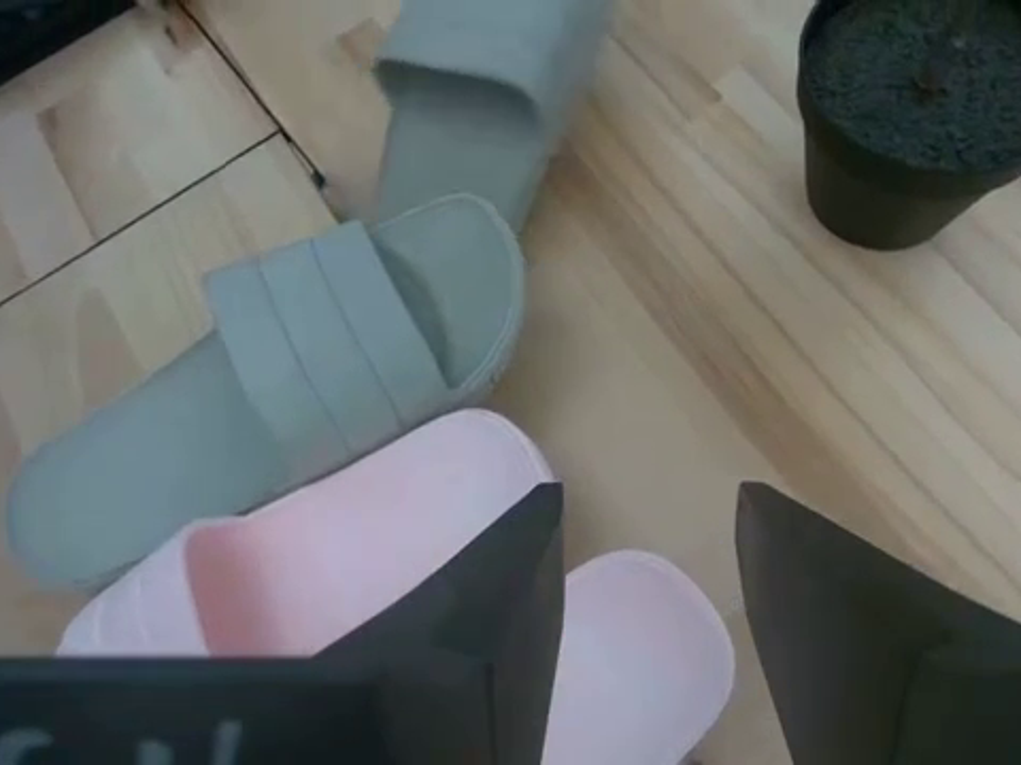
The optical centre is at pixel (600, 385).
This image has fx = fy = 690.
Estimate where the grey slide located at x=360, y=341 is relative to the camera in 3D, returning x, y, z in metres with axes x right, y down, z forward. (-0.099, -0.020, 0.291)
